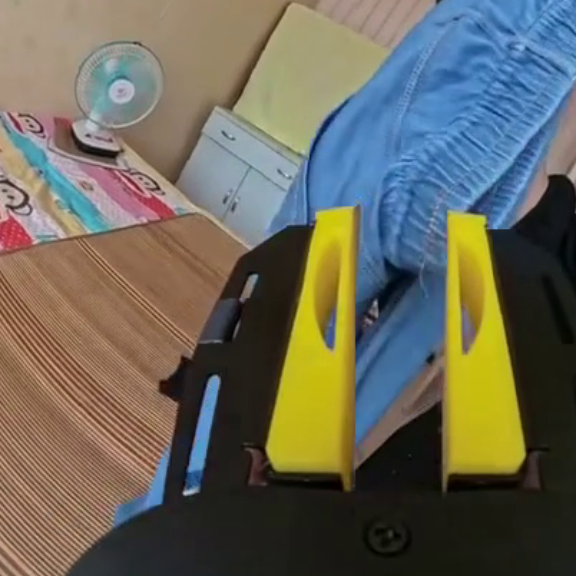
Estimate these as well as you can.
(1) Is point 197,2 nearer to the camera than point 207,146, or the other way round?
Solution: Point 197,2
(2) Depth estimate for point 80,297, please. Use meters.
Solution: About 0.99 metres
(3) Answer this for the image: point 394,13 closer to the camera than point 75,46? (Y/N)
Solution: N
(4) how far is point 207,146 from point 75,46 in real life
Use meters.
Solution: About 1.26 metres
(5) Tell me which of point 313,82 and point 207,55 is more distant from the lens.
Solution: Point 313,82
